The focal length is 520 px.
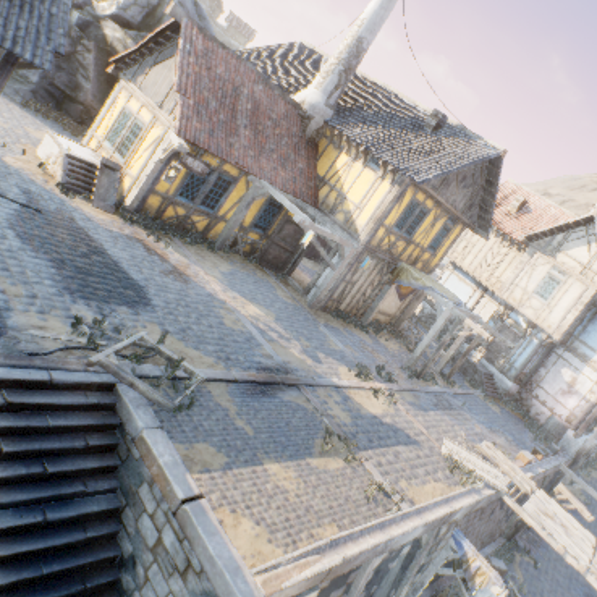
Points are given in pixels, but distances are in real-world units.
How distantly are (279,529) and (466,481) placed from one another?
7.17 metres

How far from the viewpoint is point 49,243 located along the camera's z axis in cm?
1203

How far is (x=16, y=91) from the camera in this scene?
20265mm

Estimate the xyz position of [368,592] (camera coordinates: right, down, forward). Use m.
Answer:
(1.47, 5.84, 10.62)

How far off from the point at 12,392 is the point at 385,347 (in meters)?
14.6

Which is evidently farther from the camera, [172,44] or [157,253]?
[172,44]

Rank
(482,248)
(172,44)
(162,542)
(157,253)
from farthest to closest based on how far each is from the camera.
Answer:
(482,248)
(172,44)
(157,253)
(162,542)

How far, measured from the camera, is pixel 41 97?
2087 cm

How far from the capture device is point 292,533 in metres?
8.29

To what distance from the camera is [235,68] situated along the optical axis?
17.1 m

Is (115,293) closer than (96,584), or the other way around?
(96,584)

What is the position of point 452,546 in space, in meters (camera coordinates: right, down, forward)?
(3.46, 5.46, 11.42)

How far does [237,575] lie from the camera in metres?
7.04

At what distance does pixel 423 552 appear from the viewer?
11783 mm

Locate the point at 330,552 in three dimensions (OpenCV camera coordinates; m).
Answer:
(0.57, 3.90, 8.30)

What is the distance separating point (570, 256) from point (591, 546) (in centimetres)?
1413

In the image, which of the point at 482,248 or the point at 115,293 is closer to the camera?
the point at 115,293

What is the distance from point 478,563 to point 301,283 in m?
12.7

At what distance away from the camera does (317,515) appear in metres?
9.00

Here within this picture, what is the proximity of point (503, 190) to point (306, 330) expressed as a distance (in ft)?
62.2

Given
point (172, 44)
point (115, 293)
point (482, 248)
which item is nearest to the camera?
point (115, 293)

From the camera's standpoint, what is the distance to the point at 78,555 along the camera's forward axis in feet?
26.1

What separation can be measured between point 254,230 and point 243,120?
4052 mm
